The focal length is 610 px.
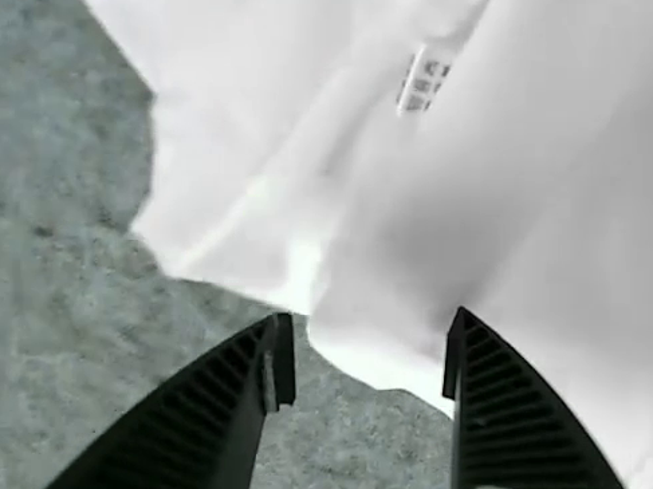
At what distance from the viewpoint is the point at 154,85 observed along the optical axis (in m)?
0.15

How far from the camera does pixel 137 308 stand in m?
0.18

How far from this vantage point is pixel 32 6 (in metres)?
0.15

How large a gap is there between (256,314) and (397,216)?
0.05 m

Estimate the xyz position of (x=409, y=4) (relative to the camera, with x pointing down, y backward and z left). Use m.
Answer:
(-0.055, -0.139, -0.019)

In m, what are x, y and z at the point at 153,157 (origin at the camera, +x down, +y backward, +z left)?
(-0.023, -0.158, 0.045)

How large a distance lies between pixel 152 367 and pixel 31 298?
4.0 centimetres

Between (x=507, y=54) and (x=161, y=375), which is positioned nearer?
(x=507, y=54)

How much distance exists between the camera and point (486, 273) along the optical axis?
15.3 centimetres

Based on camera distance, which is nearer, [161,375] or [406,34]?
[406,34]

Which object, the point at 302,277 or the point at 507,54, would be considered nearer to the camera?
the point at 507,54

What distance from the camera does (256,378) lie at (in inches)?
4.55

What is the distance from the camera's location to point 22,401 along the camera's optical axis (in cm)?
19.1

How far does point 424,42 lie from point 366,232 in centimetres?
4.8

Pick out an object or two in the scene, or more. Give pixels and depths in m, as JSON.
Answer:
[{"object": "white shirt", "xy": [465, 186], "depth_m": 0.145}]

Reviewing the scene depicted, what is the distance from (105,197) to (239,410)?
8.6 centimetres

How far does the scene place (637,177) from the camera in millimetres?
149

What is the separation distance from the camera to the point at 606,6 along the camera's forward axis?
5.13 inches
